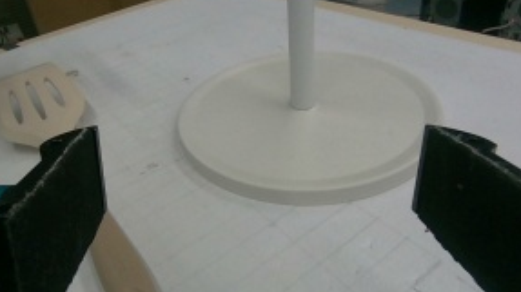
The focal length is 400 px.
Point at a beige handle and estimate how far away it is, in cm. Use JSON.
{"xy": [126, 276], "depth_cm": 20.3}
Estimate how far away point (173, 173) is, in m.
0.29
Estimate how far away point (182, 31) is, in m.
0.55
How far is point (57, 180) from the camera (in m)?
0.08
